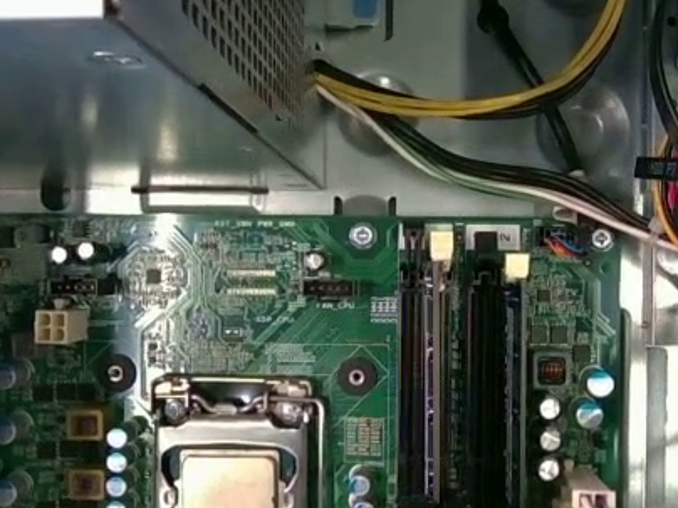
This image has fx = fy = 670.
**Question:** Give me the range from the camera to the surface at [499, 255]. (in cm) Spell it out.
**Answer:** nineteen centimetres

**Question:** Camera-to-surface at [125, 158] range, in cm? Spell it out.
**Answer:** sixteen centimetres

**Question:** What's the depth to the surface at [230, 69], in cm? Spell it out.
**Answer:** eleven centimetres

**Question:** Of the surface at [462, 329] and the surface at [71, 161], which has the smaller depth?
**Answer:** the surface at [71, 161]

**Question:** Give me the range from the camera to the surface at [343, 173]. (in cm) Spell it out.
**Answer:** twenty-two centimetres

**Question:** What's the z-distance of the surface at [620, 465] from the camera, in cm? Spell it out.
**Answer:** twenty centimetres

